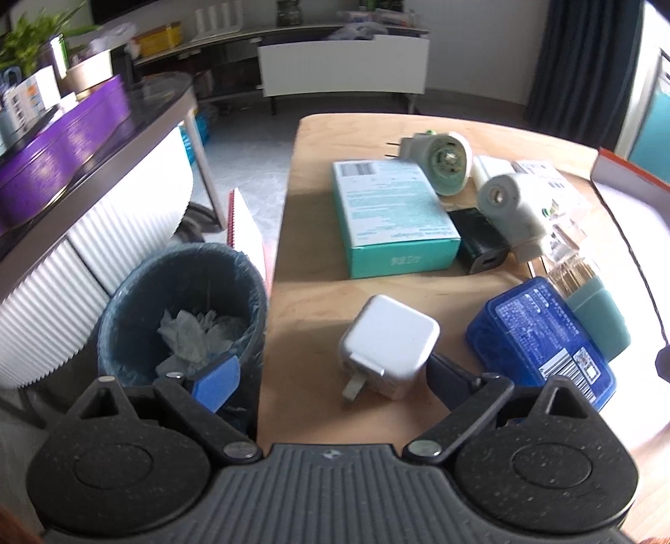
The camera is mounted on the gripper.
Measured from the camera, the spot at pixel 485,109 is 1.331 meters away.
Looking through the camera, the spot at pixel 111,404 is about 0.072 meters away.
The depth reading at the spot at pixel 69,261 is 0.265 meters.
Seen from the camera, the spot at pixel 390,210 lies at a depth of 0.197 meters.
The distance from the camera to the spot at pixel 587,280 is 0.152 meters.
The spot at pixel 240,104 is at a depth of 1.303 meters.
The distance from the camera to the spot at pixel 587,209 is 0.224 meters.
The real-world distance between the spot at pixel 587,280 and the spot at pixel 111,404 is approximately 0.245 meters.
